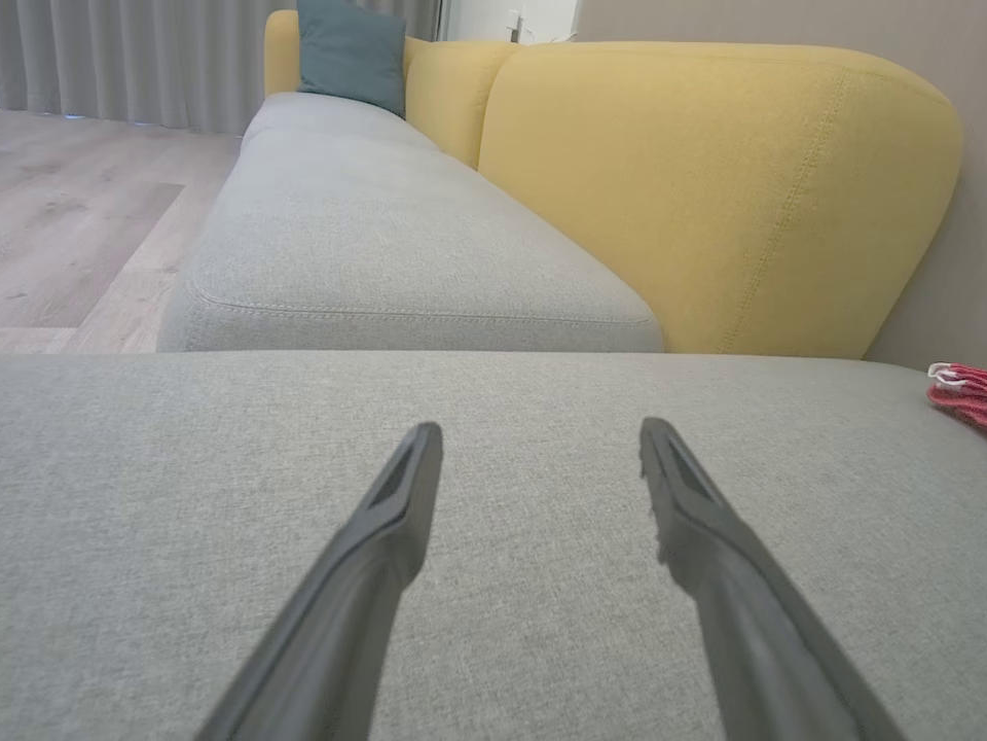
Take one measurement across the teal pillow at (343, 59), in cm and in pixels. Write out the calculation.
Physical size ≈ 45.3 cm
Opposite edges: (299, 59), (403, 59)
Size in pixels = 403 - 299 = 104 px
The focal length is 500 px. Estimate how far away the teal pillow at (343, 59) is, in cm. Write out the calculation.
Depth = focal length × physical size / size in pixels = 500 × 45.3 / 104 = 217.8 cm
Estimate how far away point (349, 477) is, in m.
0.222
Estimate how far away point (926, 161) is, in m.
0.583
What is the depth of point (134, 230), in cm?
140.9
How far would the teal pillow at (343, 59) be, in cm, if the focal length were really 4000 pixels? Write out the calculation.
Depth = focal length × physical size / size in pixels = 4000 × 45.3 / 104 = 1742.3 cm
